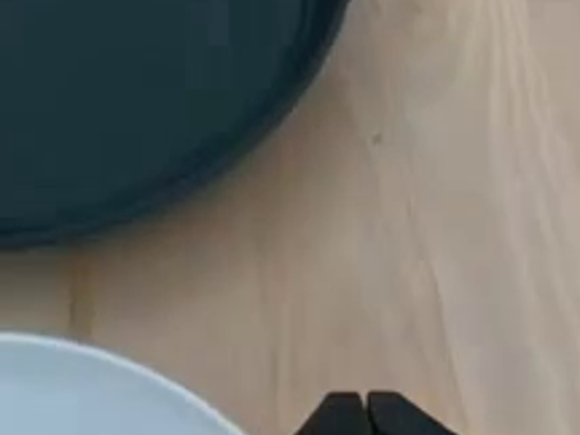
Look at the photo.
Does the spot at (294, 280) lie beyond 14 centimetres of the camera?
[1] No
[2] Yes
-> [2] Yes
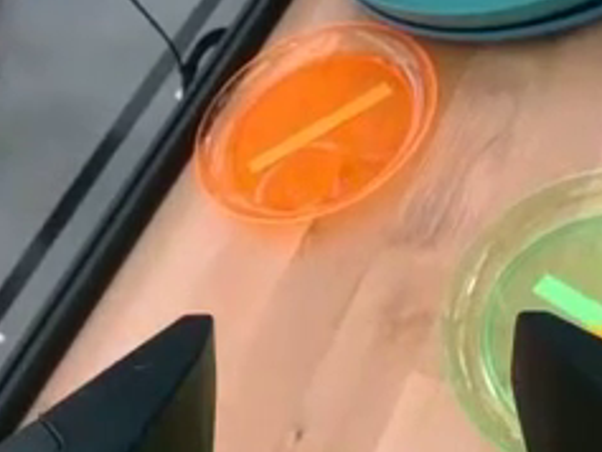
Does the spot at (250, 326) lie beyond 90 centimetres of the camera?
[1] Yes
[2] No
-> [2] No
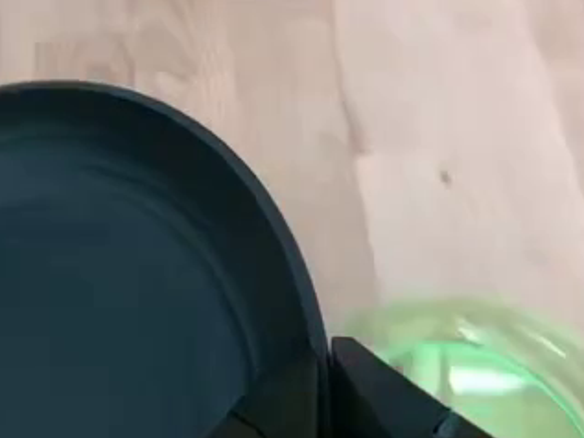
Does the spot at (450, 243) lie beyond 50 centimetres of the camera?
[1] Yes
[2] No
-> [2] No
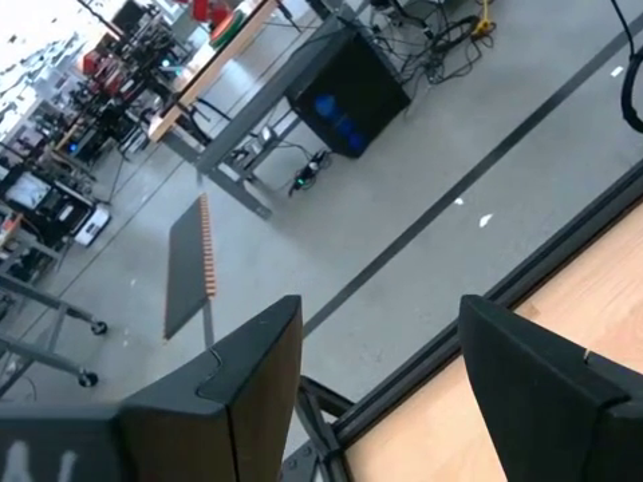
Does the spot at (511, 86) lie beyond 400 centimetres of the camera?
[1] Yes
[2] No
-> [2] No
